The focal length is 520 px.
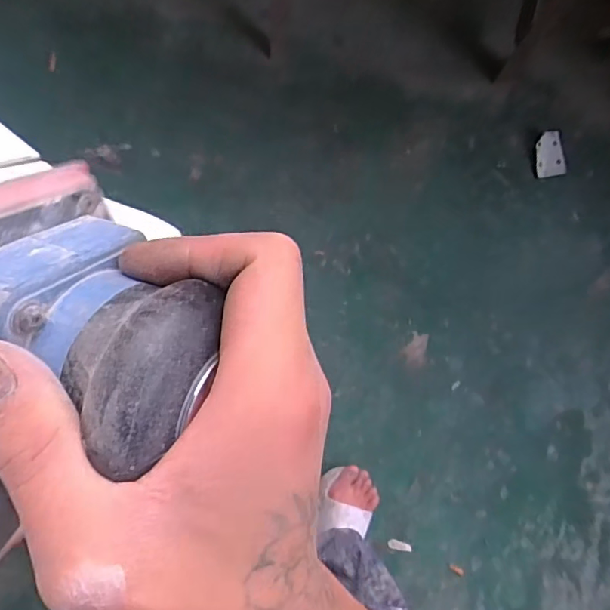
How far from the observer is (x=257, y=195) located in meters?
1.04

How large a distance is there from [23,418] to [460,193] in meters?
1.10

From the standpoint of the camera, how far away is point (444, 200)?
1112 mm

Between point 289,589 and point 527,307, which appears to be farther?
point 527,307

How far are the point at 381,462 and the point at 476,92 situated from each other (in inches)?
31.25

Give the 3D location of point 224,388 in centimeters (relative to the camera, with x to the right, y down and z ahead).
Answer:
(-2.1, 2.2, 13.7)

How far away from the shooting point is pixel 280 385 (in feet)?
0.46

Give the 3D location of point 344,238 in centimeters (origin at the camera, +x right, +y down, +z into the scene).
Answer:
(8.2, -13.6, 107.0)

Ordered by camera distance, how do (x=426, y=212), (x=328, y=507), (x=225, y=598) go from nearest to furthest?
(x=225, y=598) → (x=328, y=507) → (x=426, y=212)

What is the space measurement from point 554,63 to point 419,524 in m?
0.98

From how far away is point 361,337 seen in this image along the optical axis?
3.519 ft

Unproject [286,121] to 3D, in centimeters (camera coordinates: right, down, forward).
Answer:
(-3.8, -37.9, 107.6)

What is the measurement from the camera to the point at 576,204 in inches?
43.44

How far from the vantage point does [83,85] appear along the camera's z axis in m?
1.03

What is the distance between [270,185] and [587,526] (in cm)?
97.3

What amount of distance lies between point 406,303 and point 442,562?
546mm

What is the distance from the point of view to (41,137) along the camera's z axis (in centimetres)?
101.3

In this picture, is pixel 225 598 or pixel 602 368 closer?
pixel 225 598

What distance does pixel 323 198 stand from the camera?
1053 millimetres

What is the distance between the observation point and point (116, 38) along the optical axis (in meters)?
1.03

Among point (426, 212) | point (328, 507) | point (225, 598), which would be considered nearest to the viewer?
point (225, 598)

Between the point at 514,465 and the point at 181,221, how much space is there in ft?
2.78

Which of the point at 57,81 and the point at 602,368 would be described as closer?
the point at 57,81
